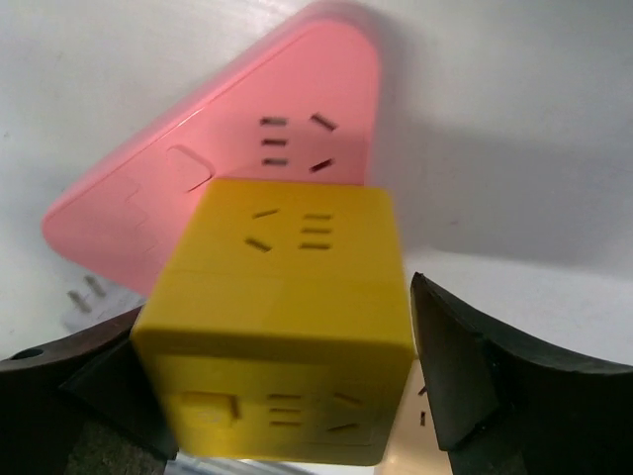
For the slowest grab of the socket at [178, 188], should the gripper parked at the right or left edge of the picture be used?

right

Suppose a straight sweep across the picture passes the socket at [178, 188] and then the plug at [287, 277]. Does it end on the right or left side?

right

